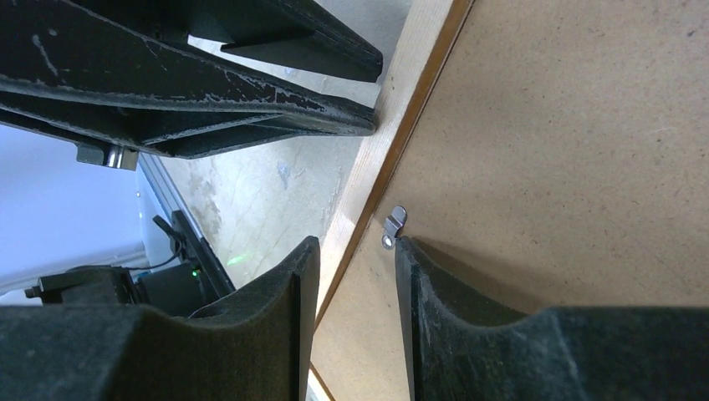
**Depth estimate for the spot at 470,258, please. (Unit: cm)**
13.1 cm.

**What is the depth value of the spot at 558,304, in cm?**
11.0 cm.

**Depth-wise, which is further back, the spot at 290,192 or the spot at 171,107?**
The spot at 290,192.

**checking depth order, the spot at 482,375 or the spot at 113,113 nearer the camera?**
The spot at 482,375.

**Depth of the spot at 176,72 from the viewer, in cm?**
8.9 cm.

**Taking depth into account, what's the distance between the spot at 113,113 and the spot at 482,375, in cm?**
12.2 cm.

